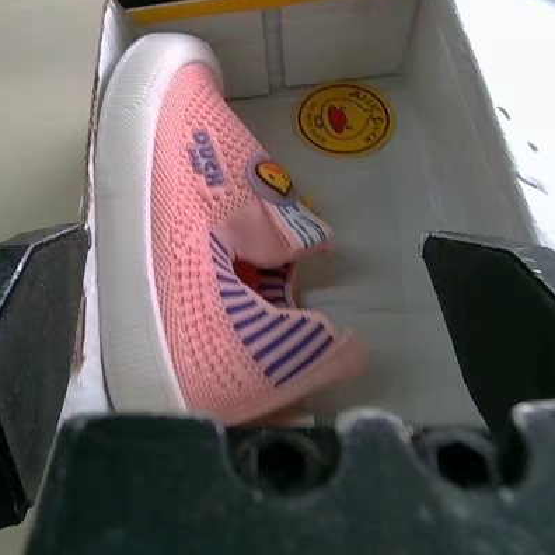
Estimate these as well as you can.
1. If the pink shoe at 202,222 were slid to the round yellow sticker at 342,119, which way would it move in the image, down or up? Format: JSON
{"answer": "up"}
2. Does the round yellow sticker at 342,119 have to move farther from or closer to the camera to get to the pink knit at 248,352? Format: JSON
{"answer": "closer"}
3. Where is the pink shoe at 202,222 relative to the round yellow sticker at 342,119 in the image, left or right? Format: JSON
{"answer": "left"}
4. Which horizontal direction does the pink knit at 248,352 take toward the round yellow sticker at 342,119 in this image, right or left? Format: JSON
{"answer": "right"}
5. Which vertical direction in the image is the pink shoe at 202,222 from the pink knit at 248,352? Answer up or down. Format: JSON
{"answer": "up"}
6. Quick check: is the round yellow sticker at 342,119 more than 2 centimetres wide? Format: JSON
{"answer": true}
